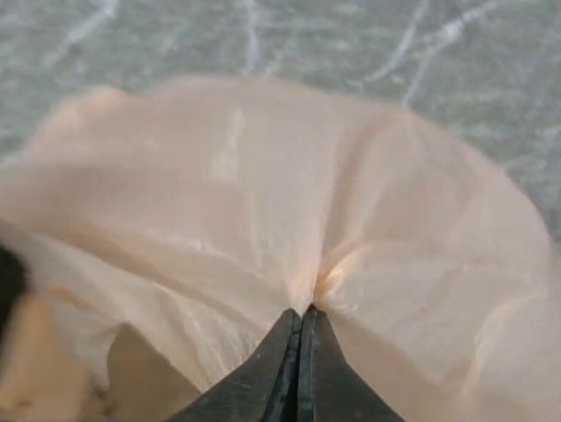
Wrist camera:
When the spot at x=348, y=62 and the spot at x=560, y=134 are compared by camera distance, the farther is the spot at x=348, y=62.
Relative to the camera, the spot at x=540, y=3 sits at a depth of 40.5 centimeters.
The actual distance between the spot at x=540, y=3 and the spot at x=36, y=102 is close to 36.7 centimeters.
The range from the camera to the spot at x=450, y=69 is 39.4 centimeters.
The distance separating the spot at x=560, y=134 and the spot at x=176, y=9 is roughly 29.5 centimeters.
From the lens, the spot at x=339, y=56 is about 41.7 centimeters away.
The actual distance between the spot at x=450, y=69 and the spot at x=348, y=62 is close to 7.0 centimeters.
